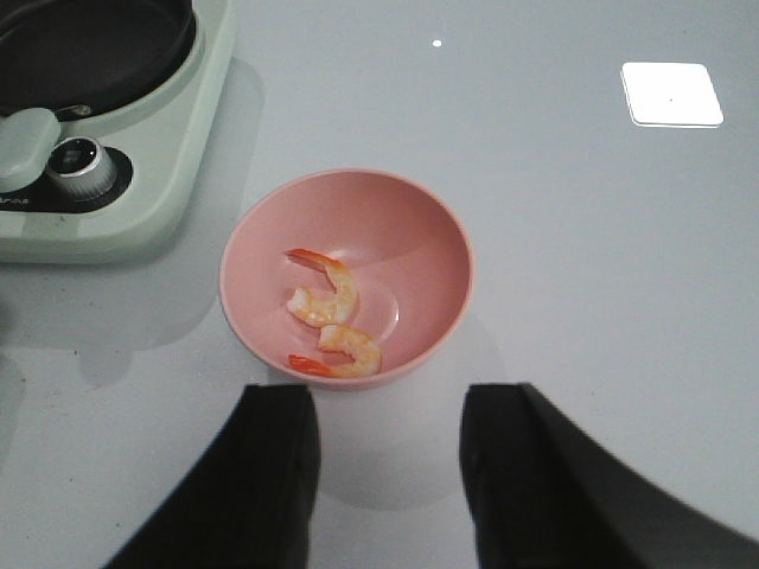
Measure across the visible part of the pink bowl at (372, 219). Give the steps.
Real span ≈ 13.3 cm
Edge pixels: (234, 231), (459, 321)
Span in pixels = √((459 - 234)² + (321 - 231)²) = 242 px
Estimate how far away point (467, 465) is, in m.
0.11
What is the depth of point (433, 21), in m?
0.52
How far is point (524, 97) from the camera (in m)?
0.46
